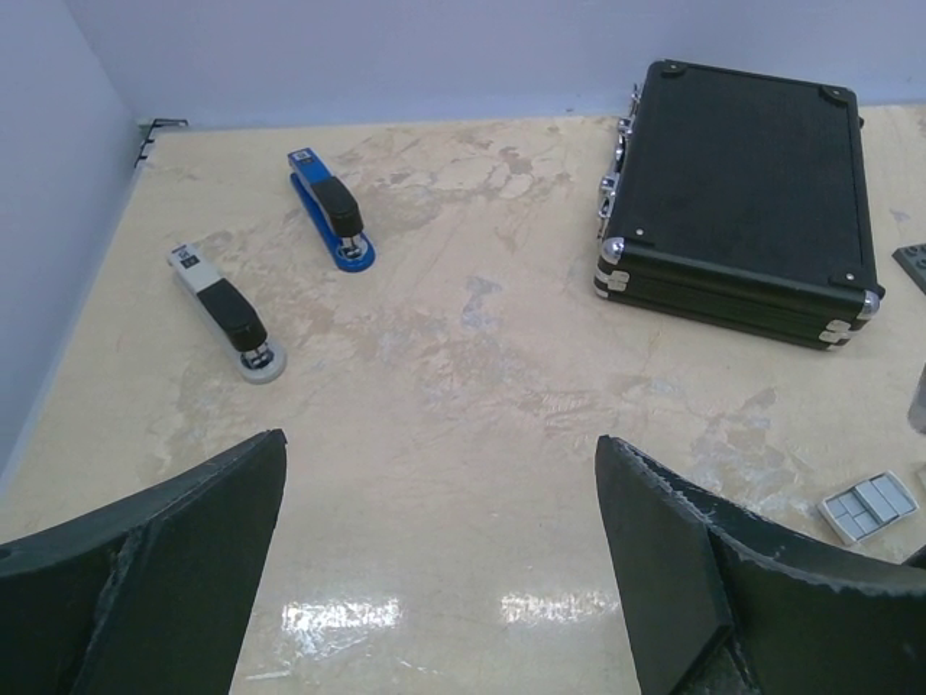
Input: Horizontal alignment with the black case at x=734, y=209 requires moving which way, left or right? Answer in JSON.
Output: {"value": "right"}
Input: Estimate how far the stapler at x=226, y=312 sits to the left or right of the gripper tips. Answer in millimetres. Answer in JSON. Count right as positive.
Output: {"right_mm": -170}
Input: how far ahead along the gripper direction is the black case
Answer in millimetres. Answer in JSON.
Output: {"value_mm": 313}
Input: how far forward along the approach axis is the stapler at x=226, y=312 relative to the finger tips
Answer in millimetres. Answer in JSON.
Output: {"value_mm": 216}
